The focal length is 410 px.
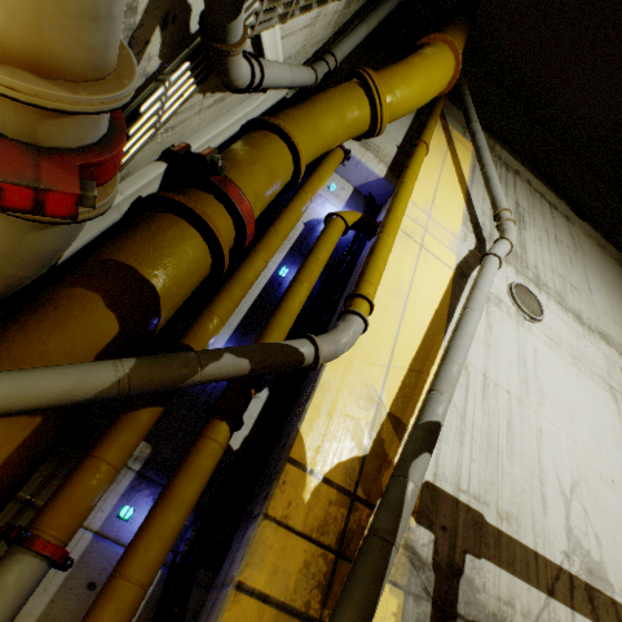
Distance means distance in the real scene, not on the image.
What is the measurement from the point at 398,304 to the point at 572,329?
170 inches

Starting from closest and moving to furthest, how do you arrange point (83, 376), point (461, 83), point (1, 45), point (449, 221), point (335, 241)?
point (1, 45) < point (83, 376) < point (335, 241) < point (449, 221) < point (461, 83)

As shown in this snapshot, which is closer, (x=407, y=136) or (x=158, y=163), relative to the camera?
(x=158, y=163)

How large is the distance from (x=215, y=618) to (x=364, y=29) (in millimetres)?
8655

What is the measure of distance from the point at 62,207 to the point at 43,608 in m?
2.40

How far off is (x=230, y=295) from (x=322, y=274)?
1.75 m

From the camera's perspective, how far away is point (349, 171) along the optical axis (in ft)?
22.8

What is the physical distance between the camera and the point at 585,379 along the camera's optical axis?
6443 millimetres

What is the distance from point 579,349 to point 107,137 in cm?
771

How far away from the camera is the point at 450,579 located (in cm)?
326

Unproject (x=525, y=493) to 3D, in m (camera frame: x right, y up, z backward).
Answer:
(2.39, -2.03, -4.28)

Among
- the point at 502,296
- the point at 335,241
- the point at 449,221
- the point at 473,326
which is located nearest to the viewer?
the point at 473,326

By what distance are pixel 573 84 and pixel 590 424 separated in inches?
1033

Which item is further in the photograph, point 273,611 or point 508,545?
point 508,545

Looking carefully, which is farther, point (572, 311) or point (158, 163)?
point (572, 311)

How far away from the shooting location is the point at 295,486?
3.13 meters

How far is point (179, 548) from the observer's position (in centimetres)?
285

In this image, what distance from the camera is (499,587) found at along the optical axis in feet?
11.3

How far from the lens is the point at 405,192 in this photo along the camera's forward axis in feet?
19.6

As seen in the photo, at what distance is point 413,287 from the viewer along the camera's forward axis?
17.9 feet

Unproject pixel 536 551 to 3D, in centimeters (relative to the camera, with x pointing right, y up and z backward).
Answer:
(231, -247, -388)

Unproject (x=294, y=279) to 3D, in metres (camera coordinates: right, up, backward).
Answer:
(-0.17, 0.32, -4.58)

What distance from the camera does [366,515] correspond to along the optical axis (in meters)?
3.26
